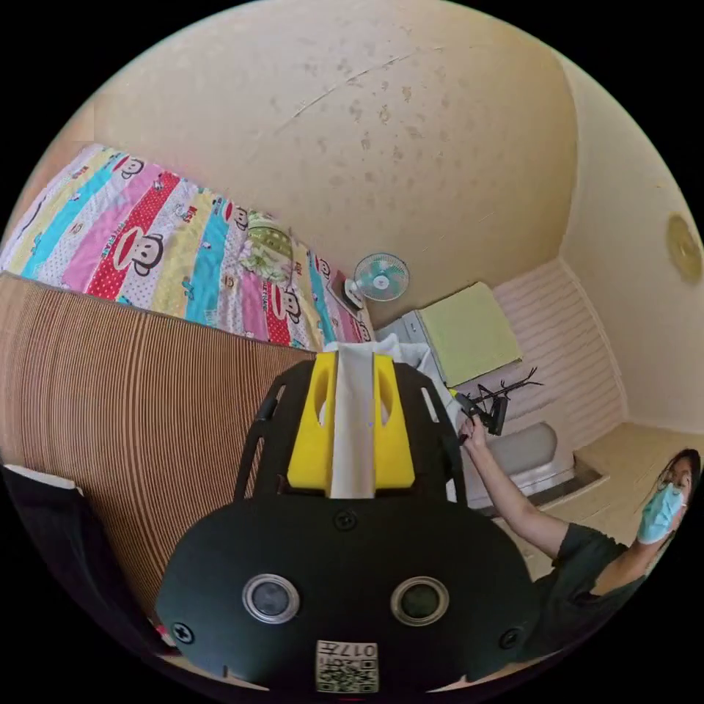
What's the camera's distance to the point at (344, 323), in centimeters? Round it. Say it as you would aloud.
one hundred sixteen centimetres

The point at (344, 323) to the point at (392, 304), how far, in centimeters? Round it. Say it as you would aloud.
ninety-six centimetres

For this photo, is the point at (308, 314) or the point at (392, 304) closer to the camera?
the point at (308, 314)

